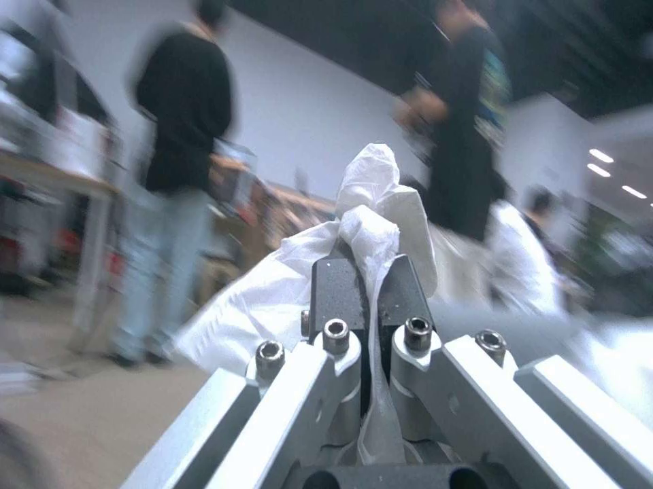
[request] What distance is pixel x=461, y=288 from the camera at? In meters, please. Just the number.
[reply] 1.22
